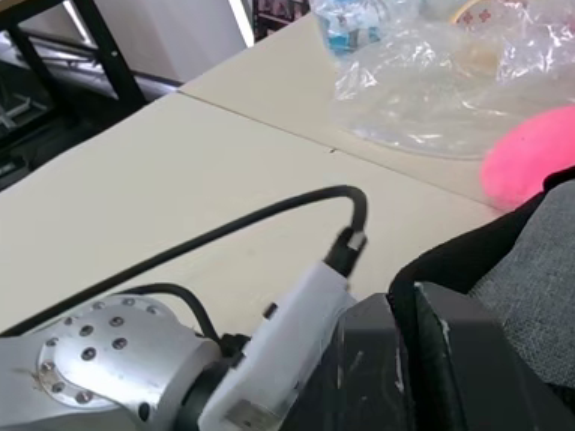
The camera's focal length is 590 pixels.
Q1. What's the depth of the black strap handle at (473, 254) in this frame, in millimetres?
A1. 131

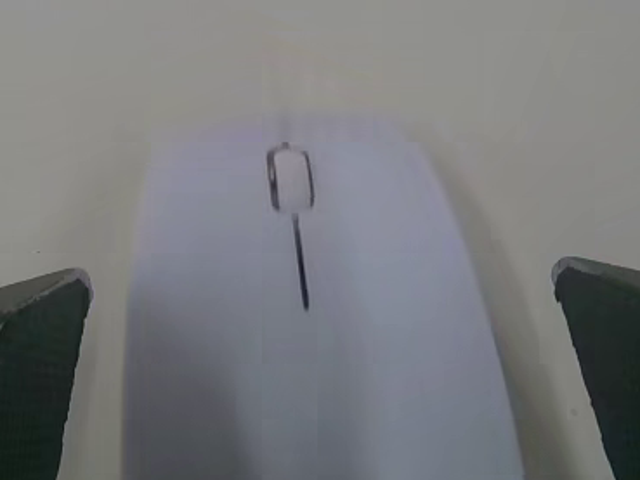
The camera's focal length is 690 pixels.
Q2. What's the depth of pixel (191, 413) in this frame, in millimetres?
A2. 89

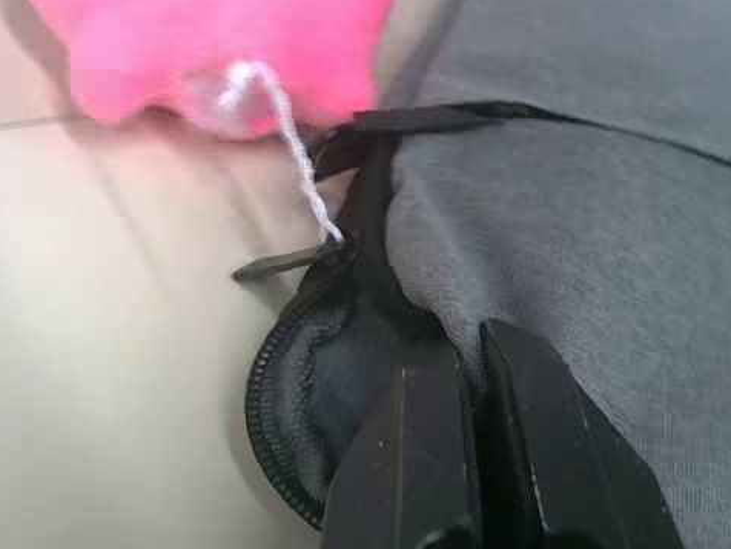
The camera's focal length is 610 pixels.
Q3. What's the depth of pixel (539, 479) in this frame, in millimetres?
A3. 59

